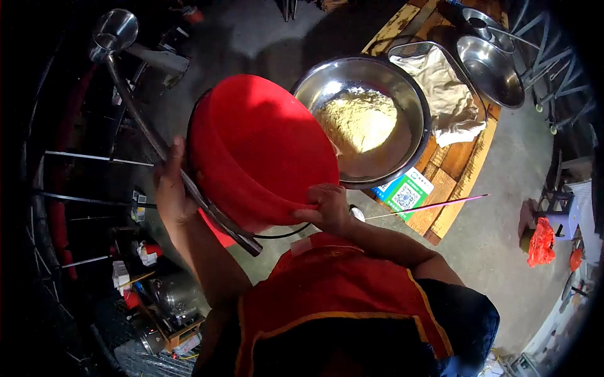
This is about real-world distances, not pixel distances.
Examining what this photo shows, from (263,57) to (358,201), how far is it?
5.460 ft

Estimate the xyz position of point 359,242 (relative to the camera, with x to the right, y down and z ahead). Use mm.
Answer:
(79, 90, 324)

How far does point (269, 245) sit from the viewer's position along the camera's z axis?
4.990 feet

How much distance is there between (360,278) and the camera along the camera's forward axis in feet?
0.759

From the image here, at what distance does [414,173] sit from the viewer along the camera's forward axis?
539 millimetres

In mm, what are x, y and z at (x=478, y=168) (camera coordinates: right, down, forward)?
(553, -76, 473)

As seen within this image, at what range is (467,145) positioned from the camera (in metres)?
0.481

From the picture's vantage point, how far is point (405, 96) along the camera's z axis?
1.671 feet

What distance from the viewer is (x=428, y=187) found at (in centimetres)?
52.2

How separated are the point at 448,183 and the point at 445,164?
2.50 inches

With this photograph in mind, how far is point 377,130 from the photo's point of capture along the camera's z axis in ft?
1.659

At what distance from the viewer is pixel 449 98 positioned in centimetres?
48.2

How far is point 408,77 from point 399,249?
454 millimetres

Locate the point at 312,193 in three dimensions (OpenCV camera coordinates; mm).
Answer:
(-3, 3, 306)

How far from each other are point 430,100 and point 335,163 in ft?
1.415

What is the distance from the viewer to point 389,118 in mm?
500
